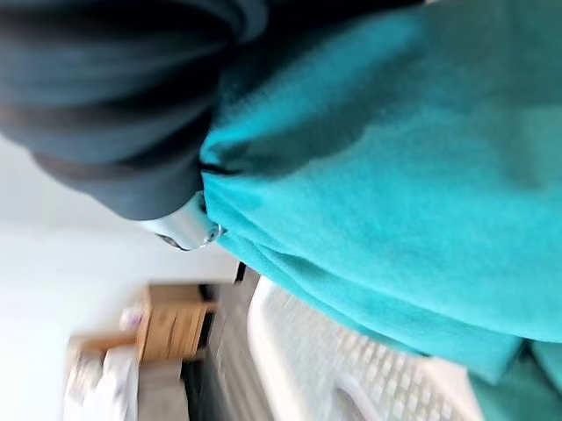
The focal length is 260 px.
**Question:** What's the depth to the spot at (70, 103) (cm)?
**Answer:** 6.6 cm

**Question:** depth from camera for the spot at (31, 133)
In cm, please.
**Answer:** 7.3 cm

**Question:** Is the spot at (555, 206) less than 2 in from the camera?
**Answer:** No

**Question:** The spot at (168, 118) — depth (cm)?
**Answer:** 7.5 cm

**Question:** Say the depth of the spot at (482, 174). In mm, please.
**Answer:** 93 mm

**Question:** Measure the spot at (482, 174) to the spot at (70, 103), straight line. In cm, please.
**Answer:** 12.8 cm

